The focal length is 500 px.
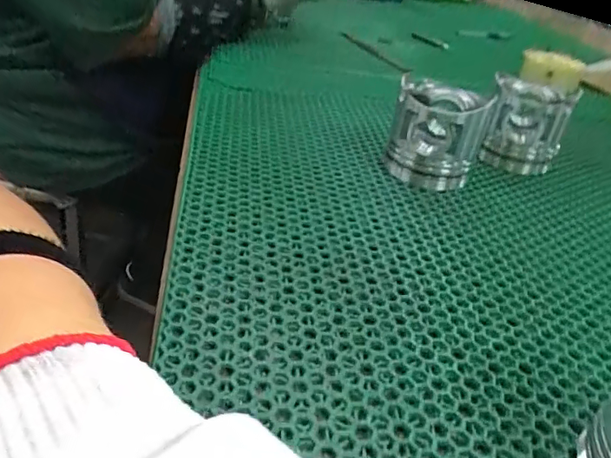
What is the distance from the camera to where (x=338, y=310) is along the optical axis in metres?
0.35

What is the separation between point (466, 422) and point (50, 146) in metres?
0.93

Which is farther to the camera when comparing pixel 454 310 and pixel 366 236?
pixel 366 236

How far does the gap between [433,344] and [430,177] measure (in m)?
0.22

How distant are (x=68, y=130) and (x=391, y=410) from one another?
0.87 meters

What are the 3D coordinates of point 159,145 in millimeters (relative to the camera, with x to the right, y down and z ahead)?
(-278, -159, 958)

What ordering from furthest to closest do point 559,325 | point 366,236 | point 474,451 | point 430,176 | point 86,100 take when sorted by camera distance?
point 86,100
point 430,176
point 366,236
point 559,325
point 474,451

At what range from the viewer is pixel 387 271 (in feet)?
1.28

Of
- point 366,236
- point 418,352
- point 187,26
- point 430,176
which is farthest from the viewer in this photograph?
point 187,26

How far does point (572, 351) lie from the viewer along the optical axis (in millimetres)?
339

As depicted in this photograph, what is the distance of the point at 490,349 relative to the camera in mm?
331

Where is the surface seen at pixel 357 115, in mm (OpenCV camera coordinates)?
(68, -149, 661)

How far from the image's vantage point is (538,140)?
54.4 cm

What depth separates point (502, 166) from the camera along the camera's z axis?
1.877 ft

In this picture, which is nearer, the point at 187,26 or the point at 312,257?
the point at 312,257

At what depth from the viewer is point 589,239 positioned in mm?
468

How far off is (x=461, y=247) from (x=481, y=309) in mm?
79

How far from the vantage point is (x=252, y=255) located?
15.35 inches

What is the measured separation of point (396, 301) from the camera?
360mm

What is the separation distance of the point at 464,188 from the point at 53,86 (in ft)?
2.37

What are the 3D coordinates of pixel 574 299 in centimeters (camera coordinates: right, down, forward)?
(20.6, 5.4, 38.5)

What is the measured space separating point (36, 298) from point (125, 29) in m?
0.62
